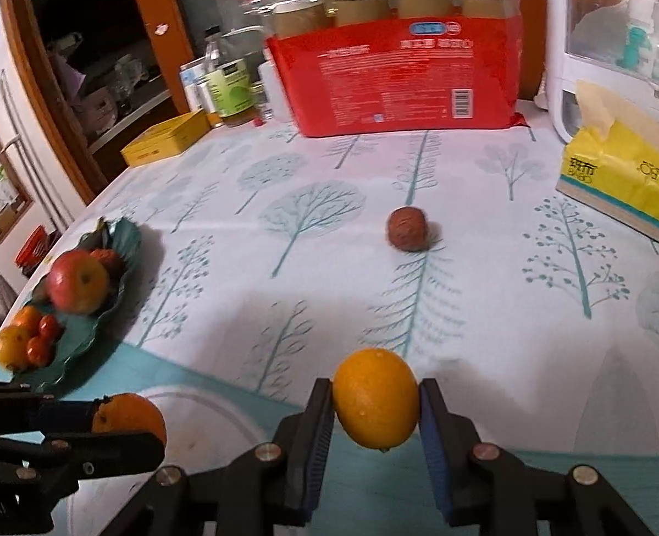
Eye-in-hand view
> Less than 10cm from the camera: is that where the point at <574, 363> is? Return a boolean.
False
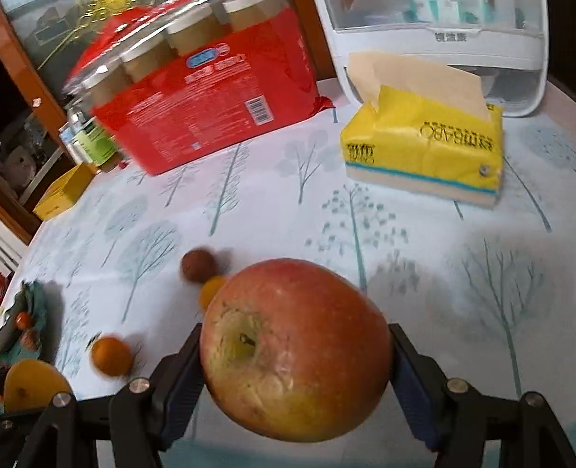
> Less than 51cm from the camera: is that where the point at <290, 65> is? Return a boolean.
True
